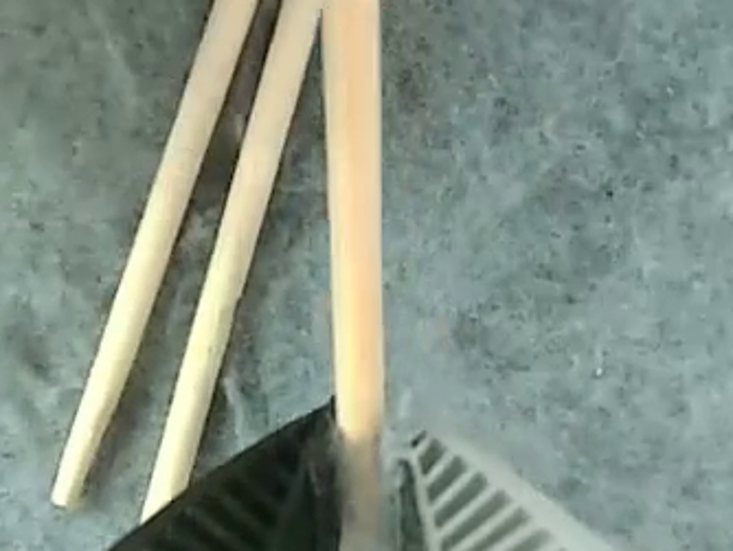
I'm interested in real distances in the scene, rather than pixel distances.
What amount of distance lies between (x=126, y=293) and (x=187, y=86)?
33 millimetres

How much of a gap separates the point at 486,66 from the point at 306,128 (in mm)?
28

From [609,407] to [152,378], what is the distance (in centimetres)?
7.1

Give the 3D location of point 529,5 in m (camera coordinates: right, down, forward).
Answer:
(0.023, -0.038, 0.138)

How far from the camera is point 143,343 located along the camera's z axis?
6.23 inches

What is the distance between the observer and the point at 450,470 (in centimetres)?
11.9

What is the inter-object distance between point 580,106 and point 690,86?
0.049ft

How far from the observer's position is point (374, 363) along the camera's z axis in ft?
0.382

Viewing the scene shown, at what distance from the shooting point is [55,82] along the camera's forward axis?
0.505ft

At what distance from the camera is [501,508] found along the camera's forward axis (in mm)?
109

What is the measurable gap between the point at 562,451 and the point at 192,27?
3.31 inches

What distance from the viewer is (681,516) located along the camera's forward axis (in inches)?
5.75

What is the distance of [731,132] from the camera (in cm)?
13.6

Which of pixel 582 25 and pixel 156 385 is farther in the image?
pixel 156 385

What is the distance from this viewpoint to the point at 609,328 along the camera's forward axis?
0.471 feet

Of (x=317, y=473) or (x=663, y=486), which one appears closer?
(x=317, y=473)

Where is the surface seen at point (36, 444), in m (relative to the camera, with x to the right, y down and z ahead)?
(-0.055, 0.028, 0.165)

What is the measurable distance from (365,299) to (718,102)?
0.060 m

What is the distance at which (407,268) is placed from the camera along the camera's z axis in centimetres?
14.8

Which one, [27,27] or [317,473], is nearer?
[317,473]

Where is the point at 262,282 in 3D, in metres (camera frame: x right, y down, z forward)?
(-0.016, 0.001, 0.153)
